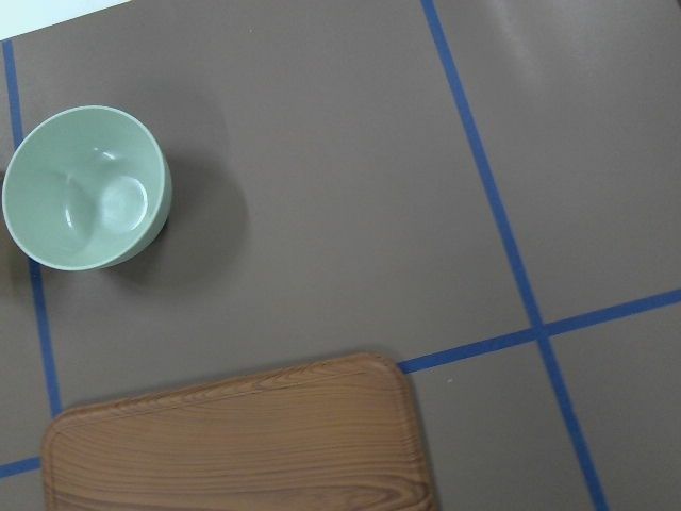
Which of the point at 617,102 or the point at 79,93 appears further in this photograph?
the point at 79,93

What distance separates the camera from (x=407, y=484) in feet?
1.198

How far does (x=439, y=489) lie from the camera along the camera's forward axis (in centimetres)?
37.5

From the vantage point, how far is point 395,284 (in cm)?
40.6

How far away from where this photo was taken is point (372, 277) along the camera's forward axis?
40.9 cm

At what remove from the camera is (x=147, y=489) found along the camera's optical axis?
38.0 centimetres

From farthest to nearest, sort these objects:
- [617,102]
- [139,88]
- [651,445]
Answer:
[139,88] → [617,102] → [651,445]

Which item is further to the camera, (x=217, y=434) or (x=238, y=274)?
(x=238, y=274)

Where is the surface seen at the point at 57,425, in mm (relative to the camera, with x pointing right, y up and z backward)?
(-229, -135, -400)

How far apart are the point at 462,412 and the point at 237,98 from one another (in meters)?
0.332

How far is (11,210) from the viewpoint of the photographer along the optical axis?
1.280ft

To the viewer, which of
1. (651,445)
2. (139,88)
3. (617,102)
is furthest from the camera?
(139,88)

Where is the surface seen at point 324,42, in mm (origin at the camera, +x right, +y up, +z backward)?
(-16, 198, -454)

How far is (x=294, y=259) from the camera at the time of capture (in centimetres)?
41.9

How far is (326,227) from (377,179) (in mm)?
60

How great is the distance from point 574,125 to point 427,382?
247 millimetres

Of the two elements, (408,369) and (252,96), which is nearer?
(408,369)

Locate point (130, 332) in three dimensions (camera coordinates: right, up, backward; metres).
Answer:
(-0.179, -0.063, -0.421)

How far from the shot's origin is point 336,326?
0.405 m

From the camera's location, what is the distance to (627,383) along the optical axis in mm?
375

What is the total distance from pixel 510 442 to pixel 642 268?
171 millimetres

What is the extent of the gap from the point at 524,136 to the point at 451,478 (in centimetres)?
28.2

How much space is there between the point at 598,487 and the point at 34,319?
0.477 meters
